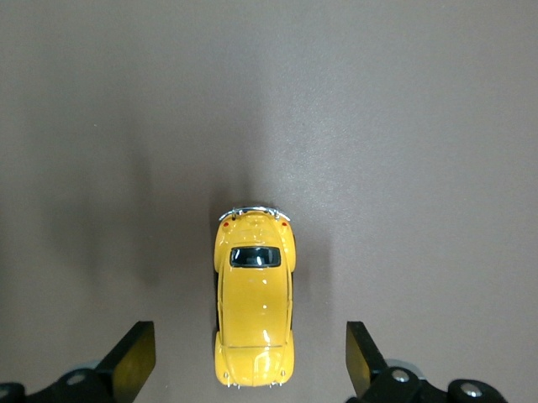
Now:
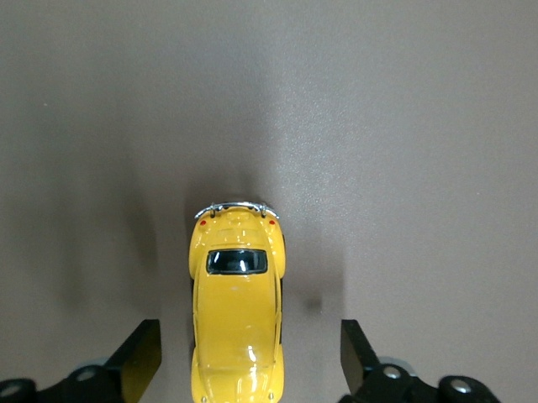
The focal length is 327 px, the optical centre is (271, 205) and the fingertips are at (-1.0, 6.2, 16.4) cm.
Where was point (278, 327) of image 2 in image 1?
[289, 314]
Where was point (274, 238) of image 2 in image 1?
[286, 237]
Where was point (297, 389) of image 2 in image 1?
[305, 370]
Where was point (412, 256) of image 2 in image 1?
[407, 254]
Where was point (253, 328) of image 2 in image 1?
[268, 314]
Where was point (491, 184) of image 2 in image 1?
[477, 190]
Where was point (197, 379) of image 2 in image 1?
[220, 358]
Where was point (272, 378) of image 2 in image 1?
[284, 358]
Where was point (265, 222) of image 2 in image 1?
[278, 224]
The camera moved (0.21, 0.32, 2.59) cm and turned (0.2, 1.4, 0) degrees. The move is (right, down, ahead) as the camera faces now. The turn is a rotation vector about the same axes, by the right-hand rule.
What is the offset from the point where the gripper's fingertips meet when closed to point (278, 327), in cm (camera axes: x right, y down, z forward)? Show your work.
Match in image 1: (289, 314)
Lens distortion: small
With the camera's turn undone = (289, 314) rotated by (-0.2, -1.4, 0) degrees = (281, 315)
Parallax in y = 315 − 327 = -12 px
Pixels from centre = 315 − 205 = 110 px
Depth = (focal length × move down − pixels from centre × move ahead) / parallax = (327 × 0.32 − 110 × 2.59) / (-12) = (104.64 − 284.9) / (-12) = -180.26 / (-12) = 15.0 cm
Right of the camera = (x − centre x) × depth / focal length = (278 − 271) × 15.0 / 327 = 0.3 cm
Down from the camera = (y − centre y) × depth / focal length = (327 − 205) × 15.0 / 327 = 5.6 cm
From the fingertips = (right, down, depth) − fingertips = (0.3, 5.6, 15.0) − (-1.0, 6.2, 16.4) = (1.3, -0.6, -1.4) cm
Between the fingers? yes
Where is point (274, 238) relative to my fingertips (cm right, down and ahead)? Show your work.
Match in image 1: (286, 237)
Lens distortion: small
With the camera's turn undone = (286, 237) rotated by (-0.2, -1.4, 0) degrees = (278, 238)
Parallax in x = 278 − 274 = 4 px, too small to triangulate
Depth ≈ 14.8 cm
Right of the camera = (x − centre x) × depth / focal length = (274 − 271) × 14.8 / 327 = 0.1 cm
Down from the camera = (y − centre y) × depth / focal length = (238 − 205) × 14.8 / 327 = 1.5 cm
From the fingertips = (right, down, depth) − fingertips = (0.1, 1.5, 14.8) − (-1.0, 6.2, 16.4) = (1.1, -4.7, -1.6) cm
Between the fingers? no
